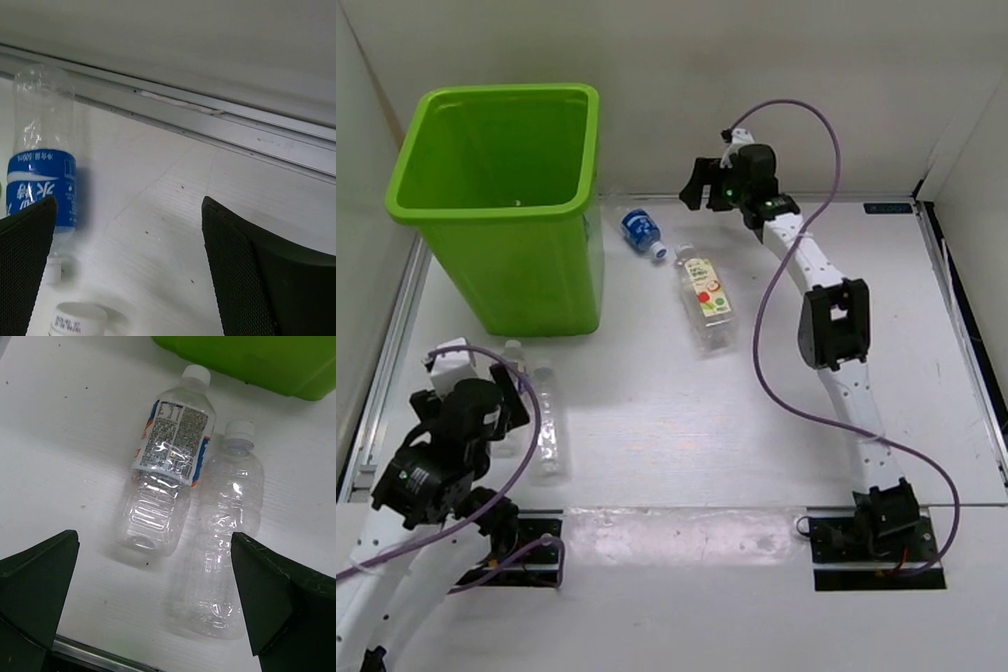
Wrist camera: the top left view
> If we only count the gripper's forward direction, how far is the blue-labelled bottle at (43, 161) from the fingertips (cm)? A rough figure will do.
7
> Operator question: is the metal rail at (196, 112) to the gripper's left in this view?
Nope.
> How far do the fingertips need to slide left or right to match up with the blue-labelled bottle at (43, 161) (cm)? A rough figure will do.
left by 7
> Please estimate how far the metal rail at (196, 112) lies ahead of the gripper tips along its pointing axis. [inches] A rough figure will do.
5
